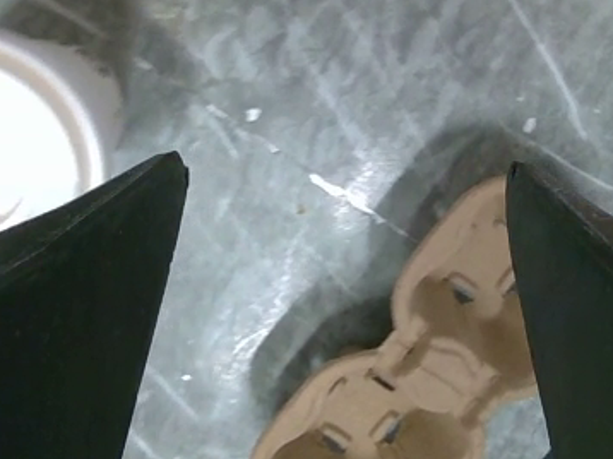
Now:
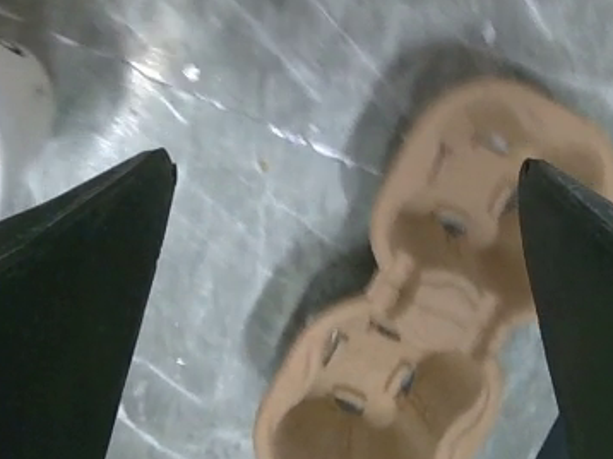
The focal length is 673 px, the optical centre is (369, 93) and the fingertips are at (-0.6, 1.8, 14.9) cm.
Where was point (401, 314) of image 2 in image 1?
[406, 373]
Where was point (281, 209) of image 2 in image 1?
[308, 252]
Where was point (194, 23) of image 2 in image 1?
[264, 68]
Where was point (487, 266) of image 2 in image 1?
[488, 338]
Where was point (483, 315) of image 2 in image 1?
[479, 385]
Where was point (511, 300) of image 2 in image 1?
[506, 375]
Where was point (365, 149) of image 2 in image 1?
[397, 210]
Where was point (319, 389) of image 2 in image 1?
[313, 427]
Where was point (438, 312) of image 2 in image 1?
[440, 376]
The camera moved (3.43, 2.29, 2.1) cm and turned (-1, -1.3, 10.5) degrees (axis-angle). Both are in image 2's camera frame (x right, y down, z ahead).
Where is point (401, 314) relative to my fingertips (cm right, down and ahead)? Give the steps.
Match in image 1: (406, 373)
Lens distortion: small
Corrected for the turn = (406, 373) rotated by (1, 1.3, -10.5) degrees = (470, 347)
Disparity in x = 470 - 401 = 69 px
Pixels from centre = 470 - 369 = 101 px
Depth = (focal length · move right - pixels from centre · move ahead) / disparity = (673 · 3.43 - 101 · 2.1) / 69 = (2308.39 - 212.1) / 69 = 2096.29 / 69 = 30.4 cm
Right of the camera = (x - centre x) · depth / focal length = (401 - 369) · 30.4 / 673 = 1.4 cm
Down from the camera = (y - centre y) · depth / focal length = (314 - 93) · 30.4 / 673 = 10.0 cm
Offset = (right, down, depth) - fingertips = (1.4, 10.0, 30.4) - (-0.6, 1.8, 14.9) = (2.0, 8.2, 15.5) cm
Between the fingers? no
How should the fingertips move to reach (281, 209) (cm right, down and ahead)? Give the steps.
Match in image 1: (308, 252)
Lens distortion: small
Corrected for the turn = (308, 252) rotated by (1, 1.3, -10.5) degrees = (352, 247)
Disparity in x = 352 - 281 = 71 px
Pixels from centre = 352 - 369 = -17 px
Depth = (focal length · move right - pixels from centre · move ahead) / disparity = (673 · 3.43 - (-17) · 2.1) / 71 = (2308.39 - (-35.7)) / 71 = 2344.09 / 71 = 33.0 cm
Right of the camera = (x - centre x) · depth / focal length = (281 - 369) · 33.0 / 673 = -4.3 cm
Down from the camera = (y - centre y) · depth / focal length = (209 - 93) · 33.0 / 673 = 5.7 cm
Offset = (right, down, depth) - fingertips = (-4.3, 5.7, 33.0) - (-0.6, 1.8, 14.9) = (-3.7, 3.9, 18.1) cm
Between the fingers? no
